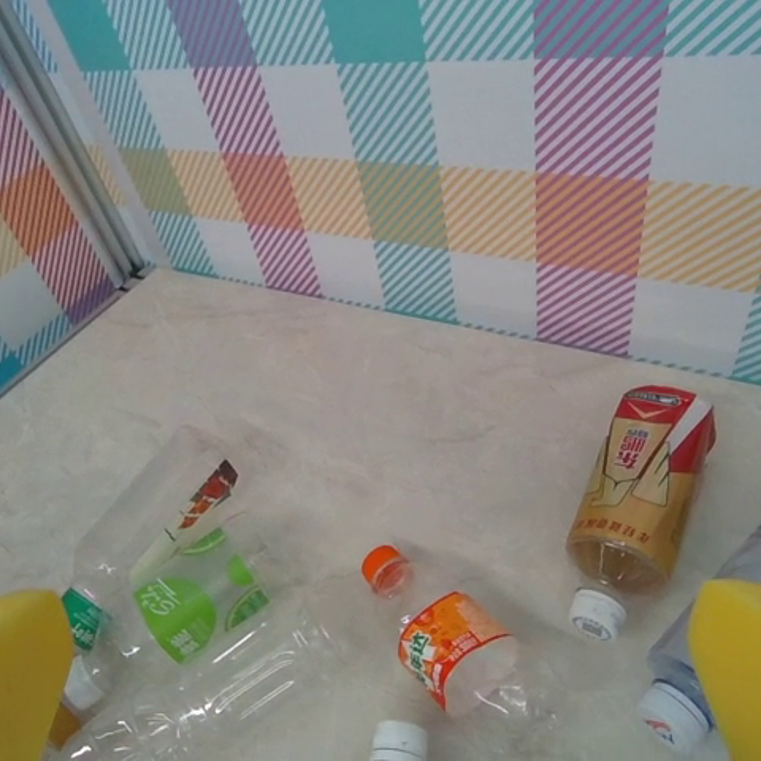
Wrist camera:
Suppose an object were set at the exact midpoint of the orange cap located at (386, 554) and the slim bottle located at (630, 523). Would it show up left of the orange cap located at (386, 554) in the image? No.
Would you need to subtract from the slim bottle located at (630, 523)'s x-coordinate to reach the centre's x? Yes.
